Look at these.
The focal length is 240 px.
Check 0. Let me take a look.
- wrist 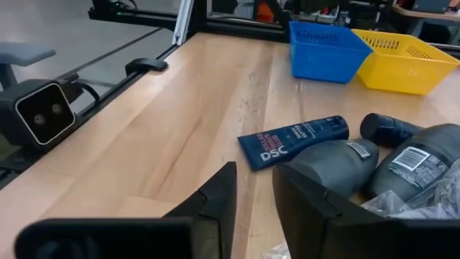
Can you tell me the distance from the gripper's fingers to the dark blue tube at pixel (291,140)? 4.7 inches
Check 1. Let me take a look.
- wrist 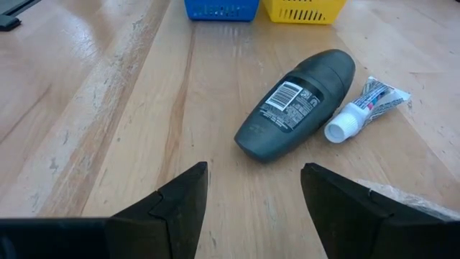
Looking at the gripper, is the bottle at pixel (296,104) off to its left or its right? right
